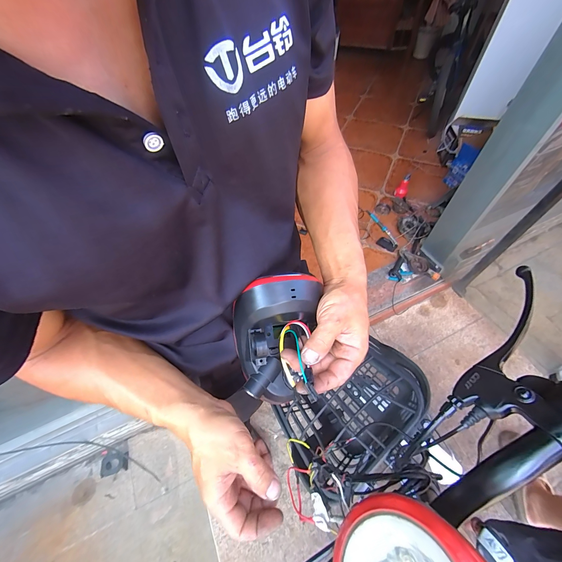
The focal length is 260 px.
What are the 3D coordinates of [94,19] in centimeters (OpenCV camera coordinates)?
(-9.3, -13.1, 13.1)

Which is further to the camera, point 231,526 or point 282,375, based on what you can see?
point 282,375

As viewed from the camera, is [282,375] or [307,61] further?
[282,375]

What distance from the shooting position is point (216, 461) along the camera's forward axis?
0.794ft

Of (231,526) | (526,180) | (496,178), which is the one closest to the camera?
(231,526)

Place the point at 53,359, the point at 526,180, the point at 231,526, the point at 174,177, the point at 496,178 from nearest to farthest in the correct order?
the point at 174,177
the point at 231,526
the point at 53,359
the point at 496,178
the point at 526,180

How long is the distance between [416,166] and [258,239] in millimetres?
1784

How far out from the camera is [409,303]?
1286 mm

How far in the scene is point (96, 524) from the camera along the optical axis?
2.754 ft

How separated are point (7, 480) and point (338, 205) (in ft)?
3.937

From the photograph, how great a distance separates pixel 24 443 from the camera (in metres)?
0.775

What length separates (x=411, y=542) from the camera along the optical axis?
0.192 meters

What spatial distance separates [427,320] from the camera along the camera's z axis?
1.273 metres

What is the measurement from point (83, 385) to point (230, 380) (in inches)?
6.68

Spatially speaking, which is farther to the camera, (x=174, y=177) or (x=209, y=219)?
(x=209, y=219)

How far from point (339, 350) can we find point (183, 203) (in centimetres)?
20.8

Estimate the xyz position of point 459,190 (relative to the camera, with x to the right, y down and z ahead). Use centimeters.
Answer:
(75.5, -38.3, 111.0)

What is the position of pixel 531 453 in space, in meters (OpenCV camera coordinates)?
(0.191, 0.131, 0.200)

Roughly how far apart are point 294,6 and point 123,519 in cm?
132.7

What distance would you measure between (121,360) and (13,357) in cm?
9.7

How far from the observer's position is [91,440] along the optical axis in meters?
0.864

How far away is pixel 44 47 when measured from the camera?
121 millimetres

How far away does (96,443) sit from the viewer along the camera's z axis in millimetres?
875
